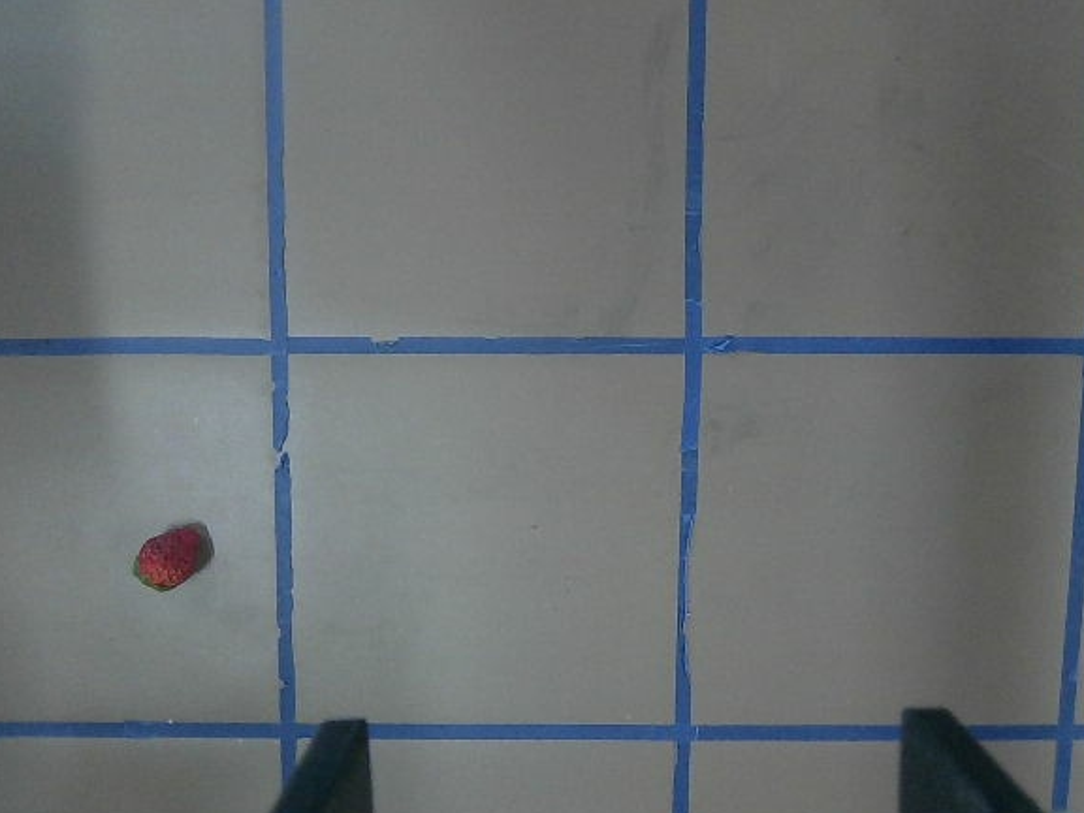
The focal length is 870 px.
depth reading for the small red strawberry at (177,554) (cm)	50.6
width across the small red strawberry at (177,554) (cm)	3.0
